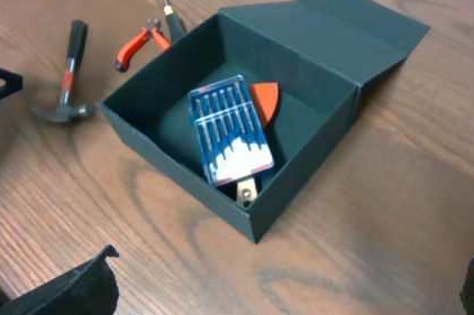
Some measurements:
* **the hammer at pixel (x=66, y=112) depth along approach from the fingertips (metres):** 0.345
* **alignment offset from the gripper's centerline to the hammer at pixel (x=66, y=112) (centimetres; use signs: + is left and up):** (26.7, -6.3)
